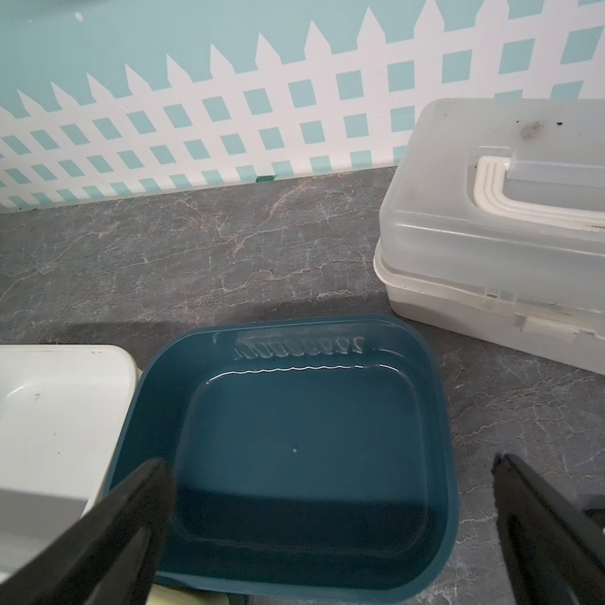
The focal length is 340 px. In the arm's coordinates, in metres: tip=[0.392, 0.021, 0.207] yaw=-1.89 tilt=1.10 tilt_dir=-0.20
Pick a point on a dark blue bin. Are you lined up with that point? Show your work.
Dark blue bin: at (293, 417)
Going straight down, the gripper lands at: (385, 530)
Gap right in the picture ≈ -0.075 m
Gap up in the picture ≈ 0.080 m
Picture right, in the arm's axes = (cos(yaw), sin(yaw)) = (cos(-1.89), sin(-1.89)) = (-0.314, -0.949)
Picture up, in the arm's axes = (-sin(yaw), cos(yaw)) = (0.949, -0.314)
Move = gap right * picture right + gap up * picture up = -0.075 * (-0.314, -0.949) + 0.080 * (0.949, -0.314) = (0.099, 0.046) m
Target = tip + move = (0.392, 0.021) + (0.099, 0.046) = (0.491, 0.067) m
Distance to move = sqrt(0.099^2 + 0.046^2) = 0.109 m
Lined up (within 0.02 m)? 0.109 >= 0.02, so no
